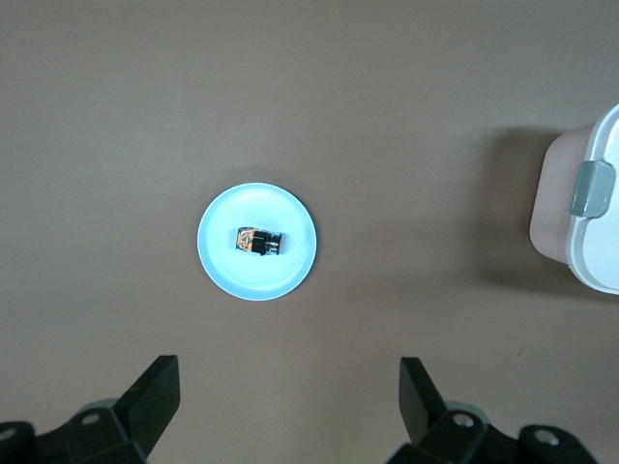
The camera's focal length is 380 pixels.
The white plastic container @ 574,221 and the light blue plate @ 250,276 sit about 46 centimetres from each other.
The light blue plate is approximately 19 centimetres in width.
